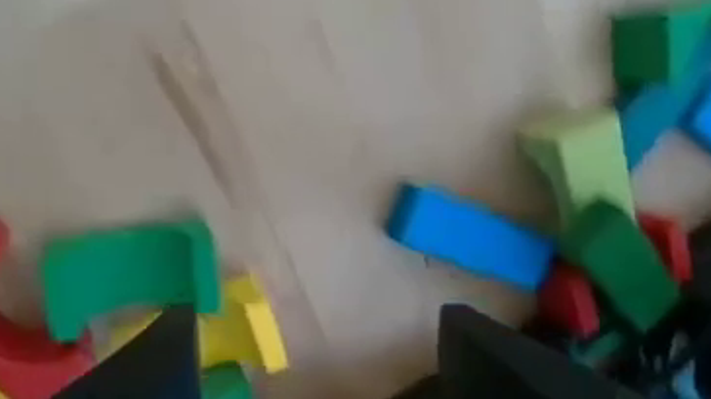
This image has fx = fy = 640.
To centre the green arch in view, should the wrist camera pan right or left?
Answer: left
Which one, the blue bar or the green arch, is not the rightmost of the two?
Answer: the green arch
Of the two sideways gaps around the blue bar, is the gap to the left border the larger one?
Answer: yes
